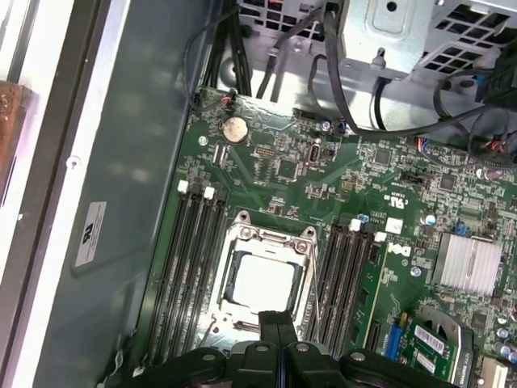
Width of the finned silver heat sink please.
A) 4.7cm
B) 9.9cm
A)
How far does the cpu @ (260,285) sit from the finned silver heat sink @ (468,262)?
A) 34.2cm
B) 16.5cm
B)
